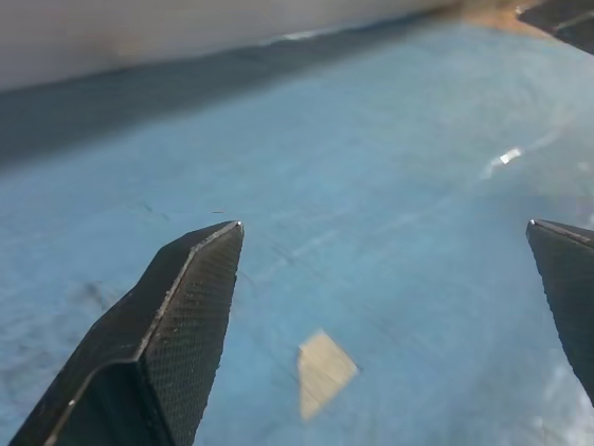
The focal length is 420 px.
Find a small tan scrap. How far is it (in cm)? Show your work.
Position in the image: (322, 369)
Endpoints: (297, 359), (335, 396)
Size in pixels = √((335 - 297)² + (396 - 359)²) = 53 px
Actual size ≈ 2.3 cm
Depth = focal length · actual size / size in pixels = 420 · 2.3 / 53 = 18.2 cm
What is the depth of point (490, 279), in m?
0.208
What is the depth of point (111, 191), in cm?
29.5
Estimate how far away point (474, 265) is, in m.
0.216
